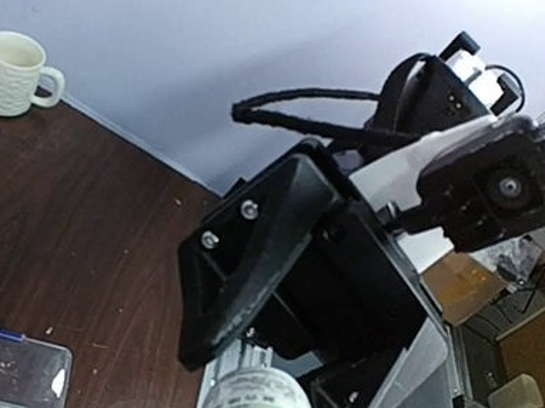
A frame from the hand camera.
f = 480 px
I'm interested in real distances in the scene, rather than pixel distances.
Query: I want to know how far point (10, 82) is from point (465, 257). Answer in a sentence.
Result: That's roughly 823 mm.
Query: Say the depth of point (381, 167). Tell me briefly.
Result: Looks like 192 mm.
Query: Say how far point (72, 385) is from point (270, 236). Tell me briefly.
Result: Estimated: 384 mm.
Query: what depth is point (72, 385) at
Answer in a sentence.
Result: Point (72, 385) sits about 427 mm away.
